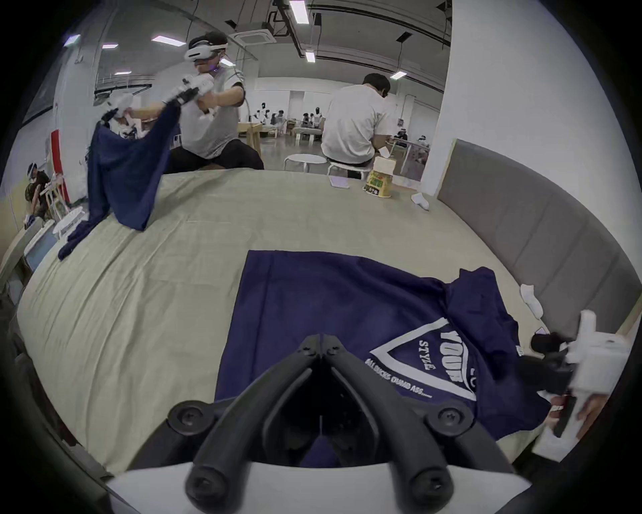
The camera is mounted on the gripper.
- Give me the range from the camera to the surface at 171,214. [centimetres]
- The camera is 44.8 centimetres from the surface at 171,214.
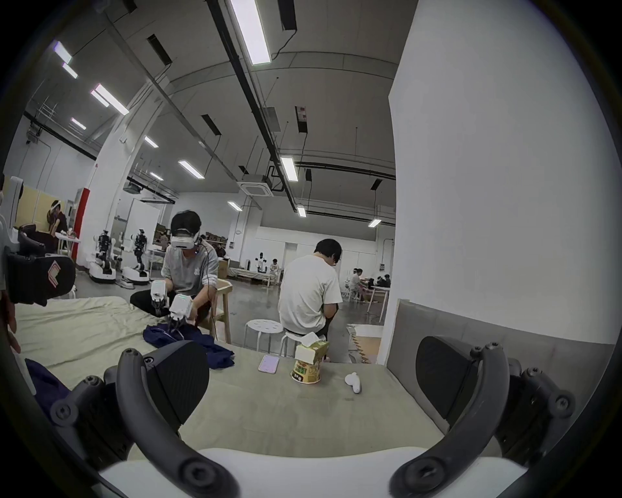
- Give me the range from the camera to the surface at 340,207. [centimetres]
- The camera is 965.1 centimetres from the surface at 340,207.
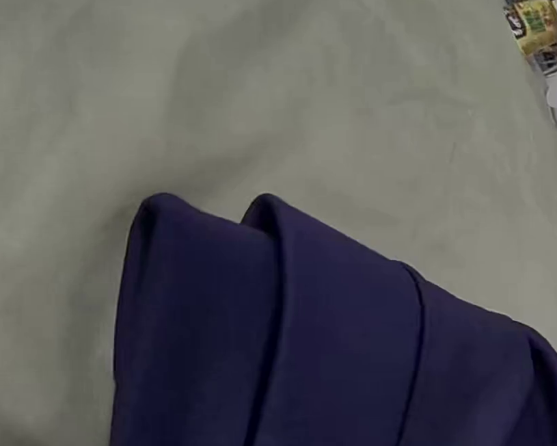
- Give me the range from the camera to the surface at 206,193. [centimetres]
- The camera is 9.7 centimetres from the surface at 206,193.
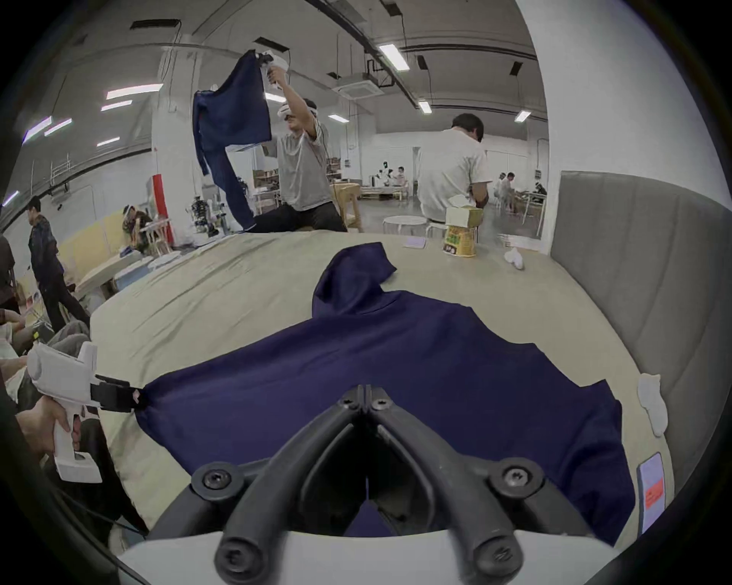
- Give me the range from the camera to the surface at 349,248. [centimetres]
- The camera is 56.9 centimetres from the surface at 349,248.
